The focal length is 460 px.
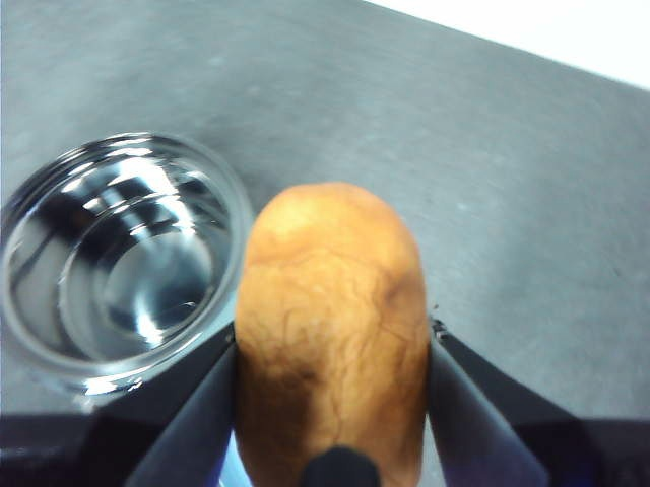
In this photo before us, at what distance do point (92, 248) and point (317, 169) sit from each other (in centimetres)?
27.2

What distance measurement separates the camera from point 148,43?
67.2cm

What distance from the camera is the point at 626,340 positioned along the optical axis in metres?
0.484

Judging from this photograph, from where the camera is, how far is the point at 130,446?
0.218 ft

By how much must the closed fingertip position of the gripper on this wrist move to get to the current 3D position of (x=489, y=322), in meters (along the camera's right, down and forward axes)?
(0.169, 0.061, 0.363)

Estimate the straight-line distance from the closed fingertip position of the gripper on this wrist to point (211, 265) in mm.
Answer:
402

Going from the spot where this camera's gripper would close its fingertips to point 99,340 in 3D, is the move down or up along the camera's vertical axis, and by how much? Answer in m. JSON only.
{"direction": "down", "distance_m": 0.075}

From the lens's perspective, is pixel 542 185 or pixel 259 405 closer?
pixel 259 405

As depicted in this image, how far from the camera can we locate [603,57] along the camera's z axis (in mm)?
607

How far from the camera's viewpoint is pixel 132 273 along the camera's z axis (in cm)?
52.3

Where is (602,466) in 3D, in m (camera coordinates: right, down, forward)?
(0.033, 0.028, 0.056)

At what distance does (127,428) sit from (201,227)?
1.545 ft

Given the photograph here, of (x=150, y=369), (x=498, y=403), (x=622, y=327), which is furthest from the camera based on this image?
(x=622, y=327)

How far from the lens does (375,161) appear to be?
58.0 centimetres

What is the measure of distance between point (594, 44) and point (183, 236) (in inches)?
22.68

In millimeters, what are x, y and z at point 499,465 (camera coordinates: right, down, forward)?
(30, 40, 82)

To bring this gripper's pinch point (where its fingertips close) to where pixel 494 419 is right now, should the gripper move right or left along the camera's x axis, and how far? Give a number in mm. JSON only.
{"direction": "right", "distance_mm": 29}

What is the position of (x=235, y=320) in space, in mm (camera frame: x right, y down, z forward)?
(-24, 19, 111)

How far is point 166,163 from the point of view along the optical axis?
1.490ft

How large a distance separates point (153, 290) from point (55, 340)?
0.361 feet

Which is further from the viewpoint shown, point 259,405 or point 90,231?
point 90,231

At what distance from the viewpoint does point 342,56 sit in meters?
0.650

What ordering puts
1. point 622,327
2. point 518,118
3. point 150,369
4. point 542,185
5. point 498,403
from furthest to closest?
point 518,118 → point 542,185 → point 622,327 → point 150,369 → point 498,403

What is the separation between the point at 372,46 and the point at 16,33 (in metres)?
0.536

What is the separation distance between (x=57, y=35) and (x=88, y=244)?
15.60 inches

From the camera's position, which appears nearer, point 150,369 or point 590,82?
point 150,369

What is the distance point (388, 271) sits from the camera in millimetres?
103
